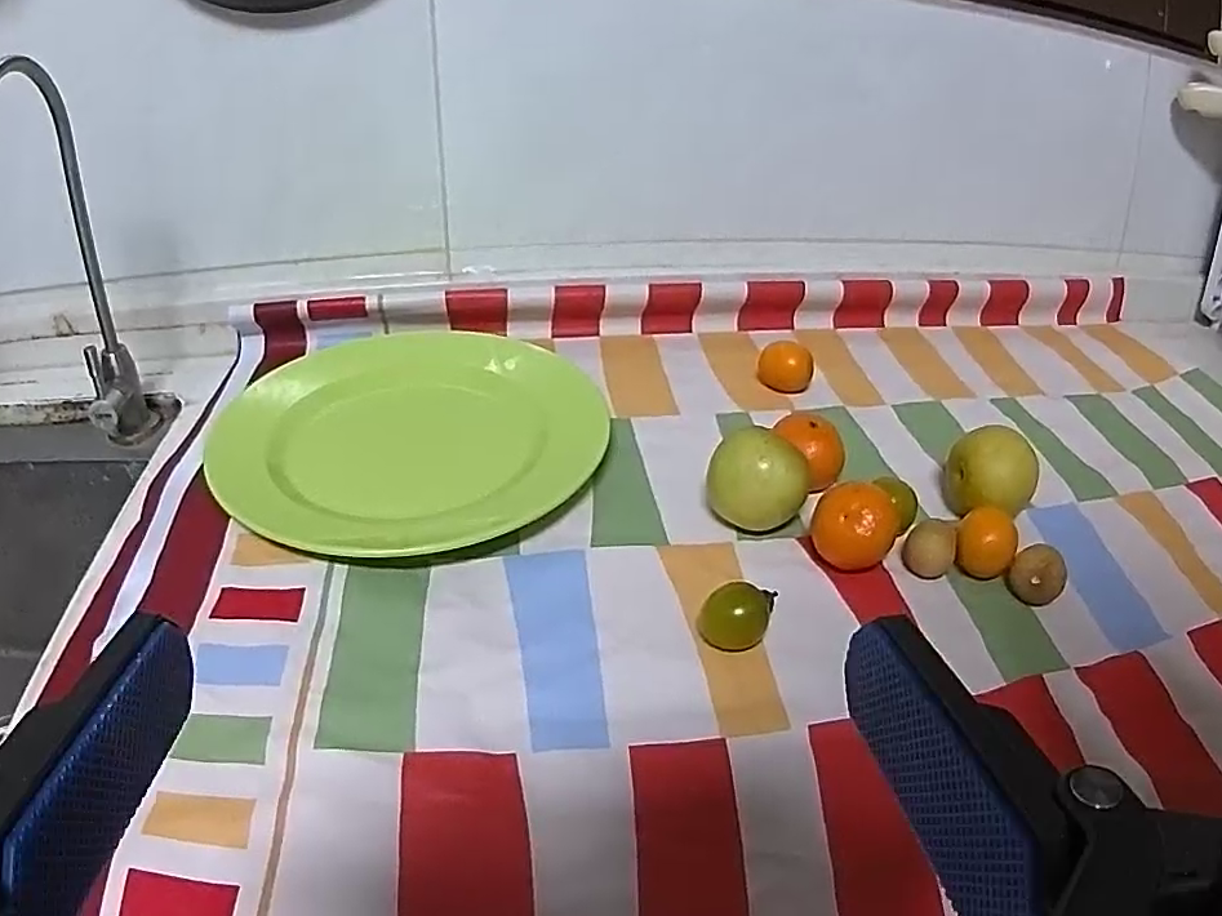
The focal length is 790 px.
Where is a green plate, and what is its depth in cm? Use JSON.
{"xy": [323, 512], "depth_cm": 37.8}
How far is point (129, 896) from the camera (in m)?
0.20
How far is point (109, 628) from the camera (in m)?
0.31
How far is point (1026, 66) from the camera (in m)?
0.48
